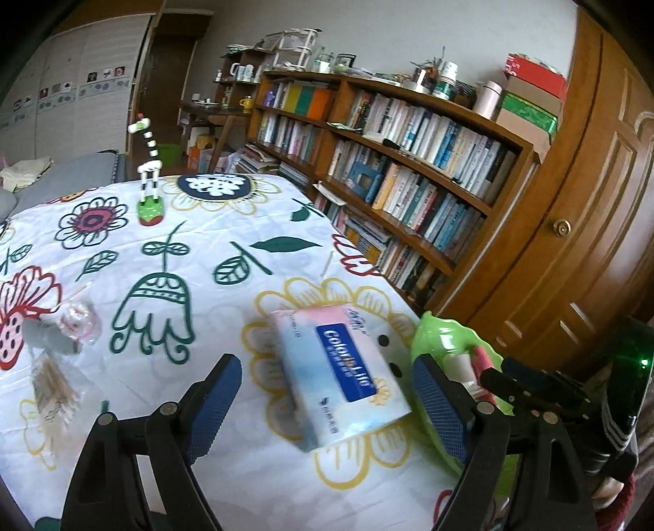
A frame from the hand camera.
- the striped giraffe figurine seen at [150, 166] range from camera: 10 inches
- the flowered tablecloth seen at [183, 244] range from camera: 12 inches
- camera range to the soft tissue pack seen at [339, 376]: 7 inches
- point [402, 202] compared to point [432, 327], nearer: point [432, 327]
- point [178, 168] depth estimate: 81 inches
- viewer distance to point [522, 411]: 5 inches
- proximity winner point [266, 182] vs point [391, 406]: point [391, 406]
